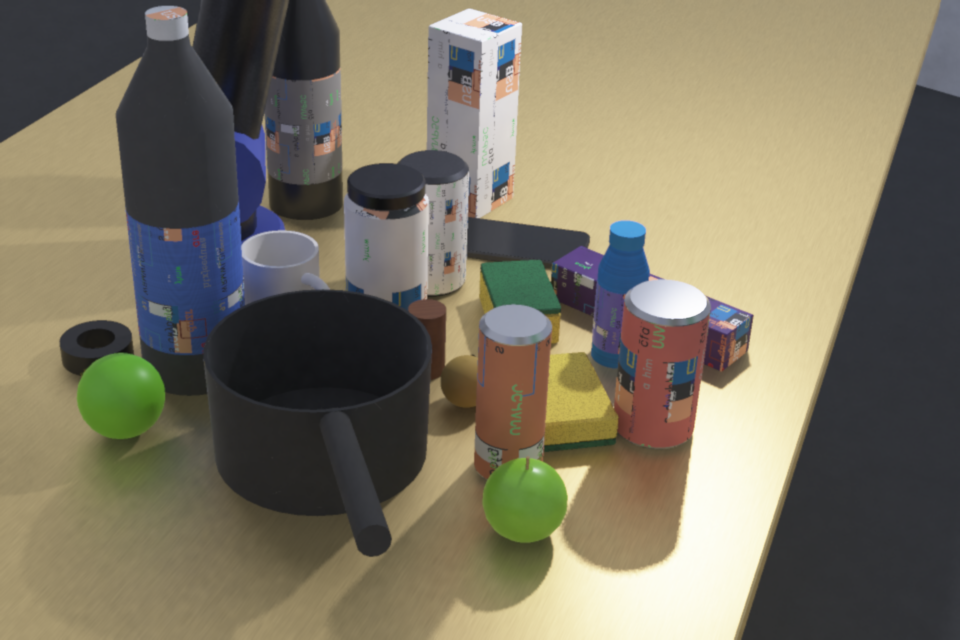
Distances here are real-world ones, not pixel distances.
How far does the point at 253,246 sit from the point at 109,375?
0.211 metres

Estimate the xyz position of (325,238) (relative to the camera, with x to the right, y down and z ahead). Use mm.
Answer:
(-153, -81, 1416)

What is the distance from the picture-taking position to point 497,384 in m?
1.039

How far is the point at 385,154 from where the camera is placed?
1.586m

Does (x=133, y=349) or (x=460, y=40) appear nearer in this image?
(x=133, y=349)

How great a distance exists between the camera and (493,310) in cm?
105.0

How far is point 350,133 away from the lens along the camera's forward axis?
5.350 feet

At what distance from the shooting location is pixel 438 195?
1.267 meters

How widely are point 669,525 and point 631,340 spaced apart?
0.470ft

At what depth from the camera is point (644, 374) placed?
1.099m

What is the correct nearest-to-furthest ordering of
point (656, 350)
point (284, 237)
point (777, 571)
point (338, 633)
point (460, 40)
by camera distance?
point (338, 633) < point (656, 350) < point (284, 237) < point (460, 40) < point (777, 571)

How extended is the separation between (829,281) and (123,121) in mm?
684

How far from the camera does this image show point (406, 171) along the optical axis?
3.980ft

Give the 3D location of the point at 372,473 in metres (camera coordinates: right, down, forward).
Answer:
(-0.078, 0.112, 1.046)

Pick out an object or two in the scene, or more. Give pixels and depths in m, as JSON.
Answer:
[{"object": "box", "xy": [476, 101], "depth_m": 1.392}, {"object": "bottle", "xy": [614, 286], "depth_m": 1.193}]

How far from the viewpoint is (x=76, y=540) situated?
102.1cm

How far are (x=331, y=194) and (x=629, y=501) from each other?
0.523 meters

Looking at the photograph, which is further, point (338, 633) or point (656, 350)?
point (656, 350)
